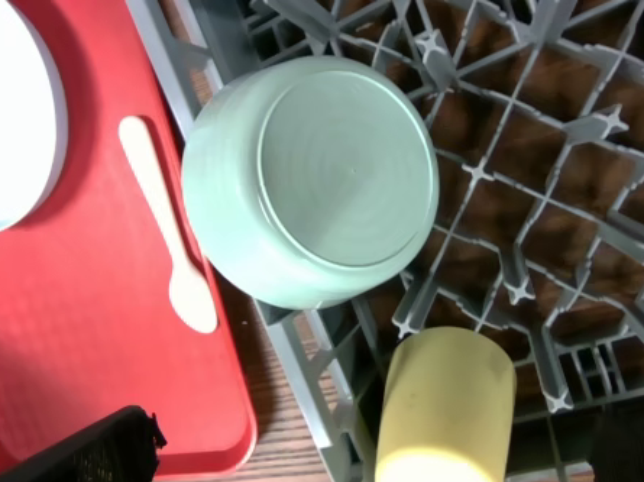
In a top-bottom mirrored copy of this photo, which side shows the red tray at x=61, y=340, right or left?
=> left
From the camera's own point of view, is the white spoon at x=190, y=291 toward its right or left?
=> left
